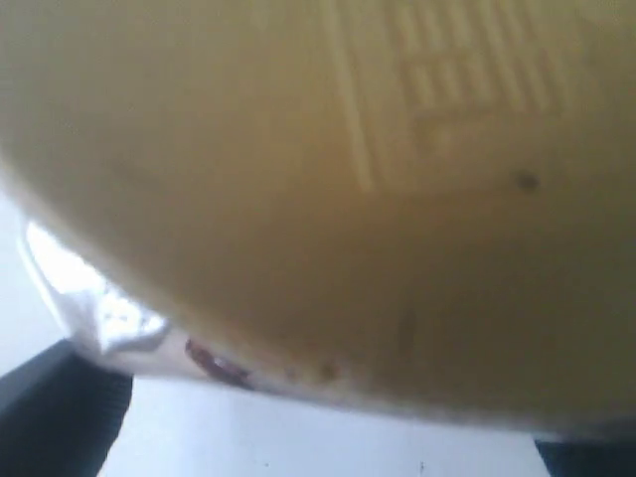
Operator: Find the distance between the spot at pixel x=235, y=414 and the camera. Use centimeters.
Robot: 17.2 centimetres
Operator: Report the depth difference of the spot at pixel x=348, y=453 with respect to the spot at pixel x=51, y=427. Use centimeters.
Robot: 8.3 centimetres
Operator: How far from the camera would you say the spot at pixel x=300, y=414 is in centimeters?
Robot: 17.3 centimetres
